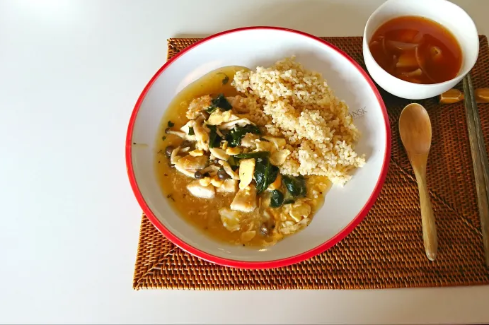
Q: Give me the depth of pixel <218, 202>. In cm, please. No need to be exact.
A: approx. 49 cm
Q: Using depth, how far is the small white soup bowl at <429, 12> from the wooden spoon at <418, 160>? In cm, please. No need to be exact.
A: approx. 17 cm
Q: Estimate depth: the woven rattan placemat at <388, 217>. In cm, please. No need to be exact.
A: approx. 49 cm
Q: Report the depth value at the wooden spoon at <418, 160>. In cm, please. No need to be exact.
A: approx. 51 cm
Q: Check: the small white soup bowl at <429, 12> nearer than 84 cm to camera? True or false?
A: true
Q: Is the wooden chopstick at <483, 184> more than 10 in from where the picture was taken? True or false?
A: true
